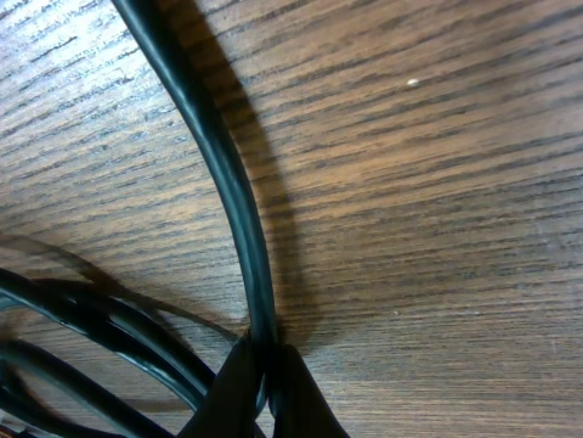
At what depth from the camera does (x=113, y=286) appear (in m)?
0.098

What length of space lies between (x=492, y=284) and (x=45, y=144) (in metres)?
0.092

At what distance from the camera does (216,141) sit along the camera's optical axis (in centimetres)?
6.4

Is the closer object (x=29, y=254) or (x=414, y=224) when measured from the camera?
(x=414, y=224)

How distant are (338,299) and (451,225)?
0.029 meters

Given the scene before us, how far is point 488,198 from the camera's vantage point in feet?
0.219

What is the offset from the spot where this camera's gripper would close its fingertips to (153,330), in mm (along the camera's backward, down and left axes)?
(-4, -6, 29)

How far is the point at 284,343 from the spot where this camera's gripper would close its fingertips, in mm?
7

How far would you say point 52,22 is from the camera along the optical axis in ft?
0.203

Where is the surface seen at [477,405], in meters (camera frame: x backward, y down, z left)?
(-0.098, 0.045, -0.045)

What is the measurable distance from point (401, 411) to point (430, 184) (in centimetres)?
6.9

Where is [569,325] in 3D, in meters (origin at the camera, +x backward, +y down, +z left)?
(-0.079, 0.021, -0.053)

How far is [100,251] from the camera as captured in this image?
91 mm

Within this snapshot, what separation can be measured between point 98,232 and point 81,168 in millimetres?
17

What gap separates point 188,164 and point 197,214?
0.011 metres

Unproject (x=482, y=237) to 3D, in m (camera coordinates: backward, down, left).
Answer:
(-0.071, 0.003, -0.033)

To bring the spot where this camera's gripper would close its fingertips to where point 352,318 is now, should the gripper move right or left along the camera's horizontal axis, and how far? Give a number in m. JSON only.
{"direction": "right", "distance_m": 0.020}

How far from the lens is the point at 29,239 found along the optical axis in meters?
0.093

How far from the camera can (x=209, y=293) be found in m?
0.092

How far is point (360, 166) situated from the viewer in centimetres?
6.7

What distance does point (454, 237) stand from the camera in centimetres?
7.2

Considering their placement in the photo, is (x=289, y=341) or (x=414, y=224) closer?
(x=414, y=224)

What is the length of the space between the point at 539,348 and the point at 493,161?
46 mm

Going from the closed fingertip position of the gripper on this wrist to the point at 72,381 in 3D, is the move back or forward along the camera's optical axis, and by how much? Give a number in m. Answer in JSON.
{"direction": "forward", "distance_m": 0.019}

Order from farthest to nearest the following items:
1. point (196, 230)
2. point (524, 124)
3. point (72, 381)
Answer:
point (72, 381)
point (196, 230)
point (524, 124)

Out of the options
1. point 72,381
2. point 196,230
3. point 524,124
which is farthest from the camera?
point 72,381

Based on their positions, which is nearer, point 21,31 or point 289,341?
point 21,31
